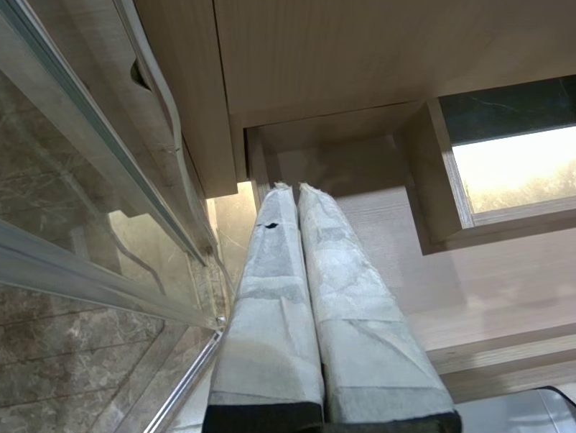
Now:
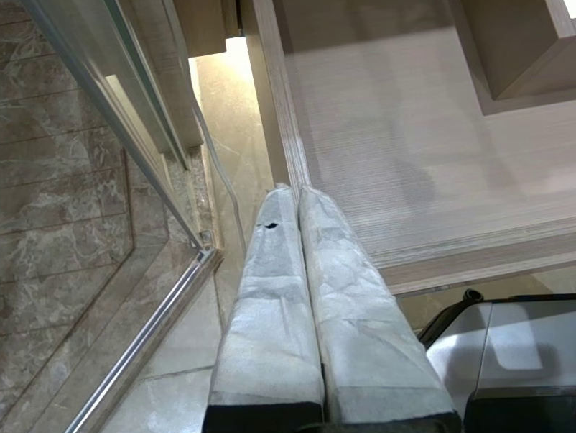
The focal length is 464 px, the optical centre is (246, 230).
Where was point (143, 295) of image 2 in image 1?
[172, 366]
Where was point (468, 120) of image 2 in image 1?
[412, 259]
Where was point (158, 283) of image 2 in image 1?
[184, 356]
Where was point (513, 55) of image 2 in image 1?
[441, 223]
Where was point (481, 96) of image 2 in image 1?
[422, 241]
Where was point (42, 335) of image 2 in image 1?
[94, 396]
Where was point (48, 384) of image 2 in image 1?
out of view
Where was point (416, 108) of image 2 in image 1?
[376, 249]
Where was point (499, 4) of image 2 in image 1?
[432, 186]
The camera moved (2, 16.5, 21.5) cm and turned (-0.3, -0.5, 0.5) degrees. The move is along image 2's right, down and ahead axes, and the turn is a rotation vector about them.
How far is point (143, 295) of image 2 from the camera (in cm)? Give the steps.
In image 1: (172, 366)
Lens distortion: small
Corrected for the turn = (172, 366) rotated by (0.3, 0.5, -0.5) degrees = (177, 364)
Shift in y = 364 - 295 = 69 px
Pixels from centre = 364 - 230 = 134 px
Depth = (focal length × move down - pixels from centre × move ahead) / shift = (464 × 16.5 - 134 × 21.5) / 69 = (7656 - 2881) / 69 = 4775 / 69 = 69.2 cm
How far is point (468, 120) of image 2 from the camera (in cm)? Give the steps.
In image 1: (412, 259)
Lens distortion: small
Corrected for the turn = (412, 259) rotated by (0.3, 0.5, -0.5) degrees = (417, 255)
Shift in y = 255 - 120 = 135 px
Pixels from centre = 255 - 230 = 25 px
Depth = (focal length × move down - pixels from centre × move ahead) / shift = (464 × 16.5 - 25 × 21.5) / 135 = (7656 - 537.5) / 135 = 7118.5 / 135 = 52.7 cm
